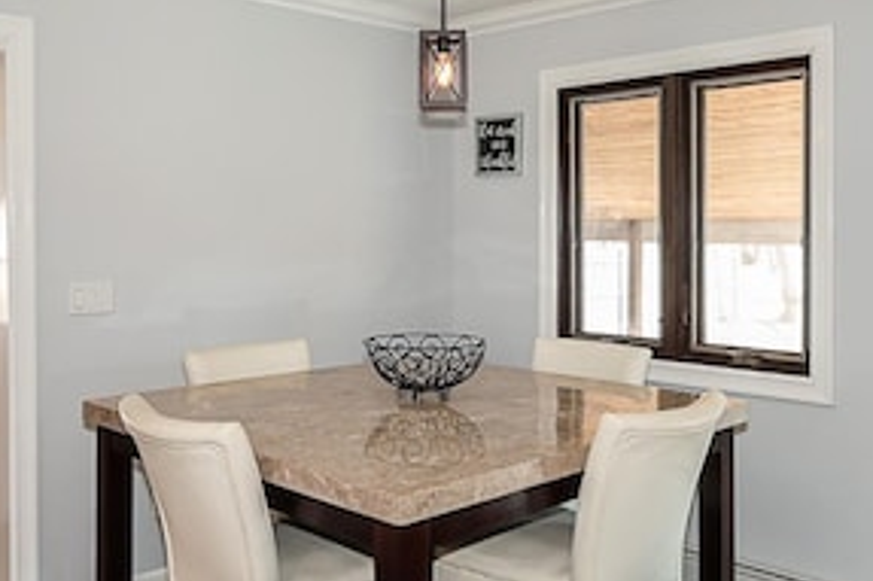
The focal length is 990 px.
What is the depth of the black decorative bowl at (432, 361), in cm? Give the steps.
Opposite edges: (364, 353), (486, 353)
True span ≈ 34.7 cm
Span in the image = 486 - 364 = 122 px
Distance = focal length * true span / span in the image = 990 * 34.7 / 122 = 281.6 cm
